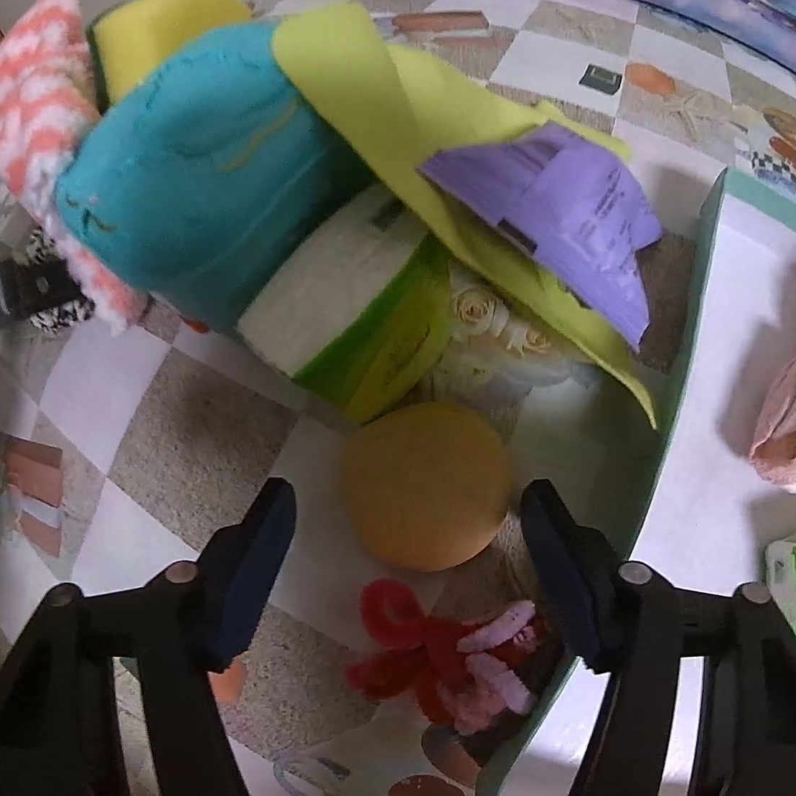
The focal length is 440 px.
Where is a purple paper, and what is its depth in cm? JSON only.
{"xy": [570, 207], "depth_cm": 8.6}
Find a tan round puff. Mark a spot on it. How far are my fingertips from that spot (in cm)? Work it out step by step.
Where the fingertips would meet: at (408, 489), depth ~ 12.9 cm
Tan round puff: at (427, 488), depth ~ 11.7 cm
Ahead = object depth - fingertip depth = 11.7 - 12.9 = -1.2 cm
Right of the fingertips ~ 0.5 cm
Down from the fingertips ~ -0.4 cm
Distance = sqrt(ahead**2 + right**2 + down**2) = sqrt((-1.2)**2 + 0.5**2 + (-0.4)**2) = 1.4 cm
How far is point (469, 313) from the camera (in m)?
0.148
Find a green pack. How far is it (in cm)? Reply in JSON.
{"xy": [347, 308], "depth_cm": 8.4}
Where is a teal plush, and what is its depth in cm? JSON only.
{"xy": [197, 179], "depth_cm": 7.2}
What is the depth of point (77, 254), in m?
0.113
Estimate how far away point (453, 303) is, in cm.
15.0
